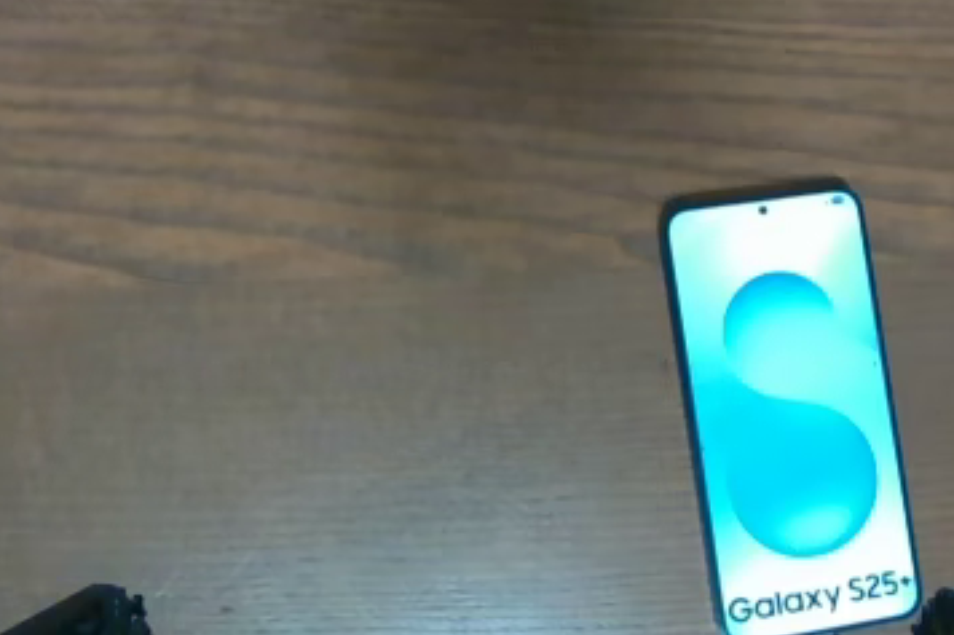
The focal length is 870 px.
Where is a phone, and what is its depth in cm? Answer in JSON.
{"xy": [762, 247], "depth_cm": 31.2}
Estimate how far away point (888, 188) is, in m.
0.33
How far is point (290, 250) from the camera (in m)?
0.30
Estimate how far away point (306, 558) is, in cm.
29.8
